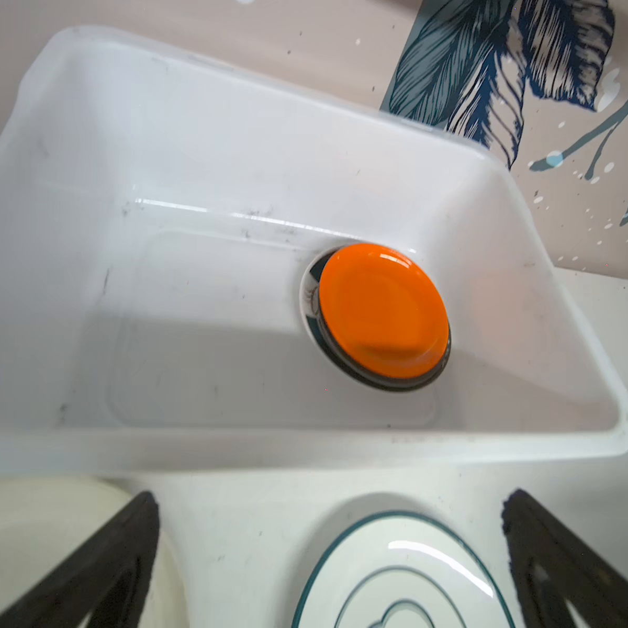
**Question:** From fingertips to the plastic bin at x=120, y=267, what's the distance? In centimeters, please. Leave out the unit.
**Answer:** 32.7

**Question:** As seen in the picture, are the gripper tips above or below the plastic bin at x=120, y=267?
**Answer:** below

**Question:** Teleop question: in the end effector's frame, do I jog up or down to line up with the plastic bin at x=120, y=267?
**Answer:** down

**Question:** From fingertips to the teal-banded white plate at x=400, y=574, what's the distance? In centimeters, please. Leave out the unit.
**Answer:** 24.1

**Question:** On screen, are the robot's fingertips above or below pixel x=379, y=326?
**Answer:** below

